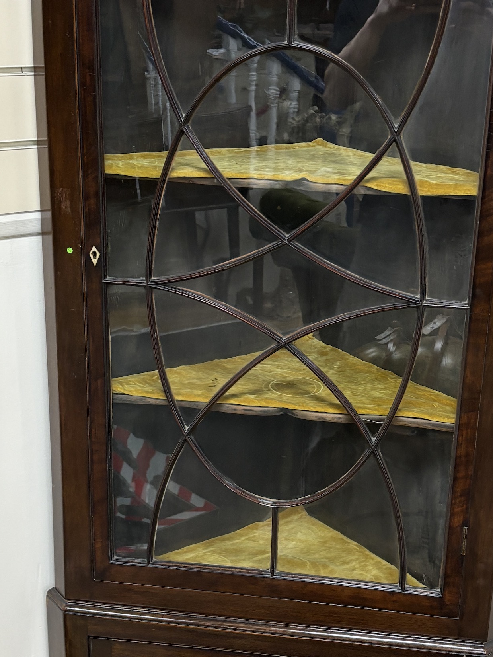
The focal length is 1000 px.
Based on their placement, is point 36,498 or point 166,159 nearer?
point 166,159

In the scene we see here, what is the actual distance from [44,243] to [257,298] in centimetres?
36

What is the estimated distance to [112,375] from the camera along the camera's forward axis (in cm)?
156

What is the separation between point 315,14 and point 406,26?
0.12 metres

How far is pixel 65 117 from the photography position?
1.45 m

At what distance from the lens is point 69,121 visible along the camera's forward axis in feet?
4.77

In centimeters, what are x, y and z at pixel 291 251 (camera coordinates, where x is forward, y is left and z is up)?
(145, -7, 11)

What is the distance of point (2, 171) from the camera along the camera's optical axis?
157 centimetres

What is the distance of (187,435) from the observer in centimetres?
156

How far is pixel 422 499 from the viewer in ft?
5.01

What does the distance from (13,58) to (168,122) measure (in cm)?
28

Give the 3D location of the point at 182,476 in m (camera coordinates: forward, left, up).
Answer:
(1.58, 0.10, -0.23)

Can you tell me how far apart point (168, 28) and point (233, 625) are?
36.3 inches

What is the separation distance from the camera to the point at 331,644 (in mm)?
1589

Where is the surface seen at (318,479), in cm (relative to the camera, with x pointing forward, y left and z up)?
(155, -11, -24)

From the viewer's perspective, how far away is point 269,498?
1572mm

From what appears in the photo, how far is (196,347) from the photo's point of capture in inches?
59.8

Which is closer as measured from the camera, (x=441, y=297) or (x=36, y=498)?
(x=441, y=297)

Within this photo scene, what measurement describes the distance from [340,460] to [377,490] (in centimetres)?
7

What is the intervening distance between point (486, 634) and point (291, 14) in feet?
3.20
